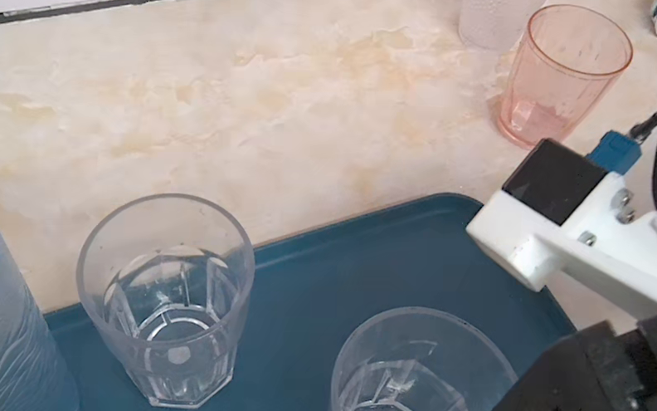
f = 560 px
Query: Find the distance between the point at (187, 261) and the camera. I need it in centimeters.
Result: 31
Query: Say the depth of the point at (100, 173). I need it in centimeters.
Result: 40
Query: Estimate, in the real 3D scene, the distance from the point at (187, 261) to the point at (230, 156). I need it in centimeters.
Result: 14
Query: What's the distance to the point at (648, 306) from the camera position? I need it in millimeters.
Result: 226
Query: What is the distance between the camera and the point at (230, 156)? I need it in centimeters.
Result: 43
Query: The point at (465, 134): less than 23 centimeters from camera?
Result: No
